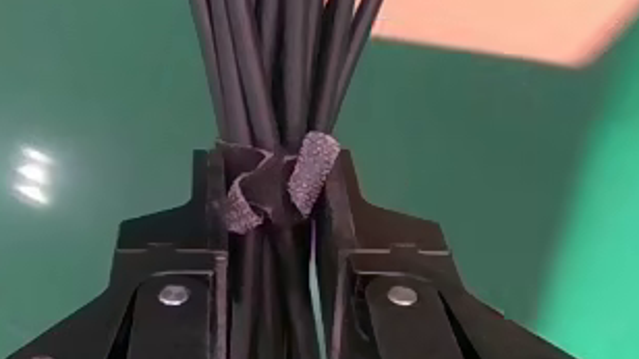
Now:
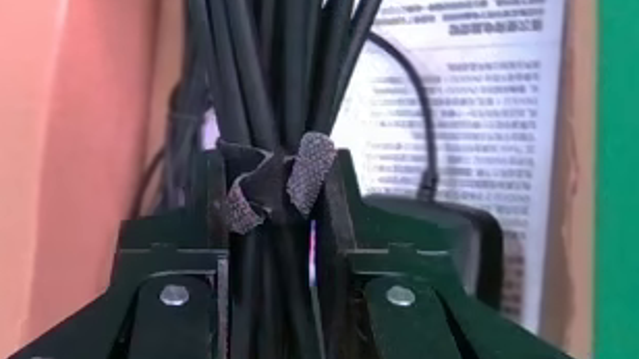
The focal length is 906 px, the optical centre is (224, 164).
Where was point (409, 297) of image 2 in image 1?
on the gripper
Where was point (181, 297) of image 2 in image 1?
on the gripper
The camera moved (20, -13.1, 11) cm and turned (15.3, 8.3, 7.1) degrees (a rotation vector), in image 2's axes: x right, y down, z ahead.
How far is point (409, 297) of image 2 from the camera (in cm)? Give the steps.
Same point in image 1: it moves with the camera, so can't triangulate
Estimated depth ≈ 12.2 cm
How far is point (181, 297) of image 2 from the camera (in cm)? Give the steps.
Same point in image 1: it moves with the camera, so can't triangulate
Estimated depth ≈ 12.3 cm
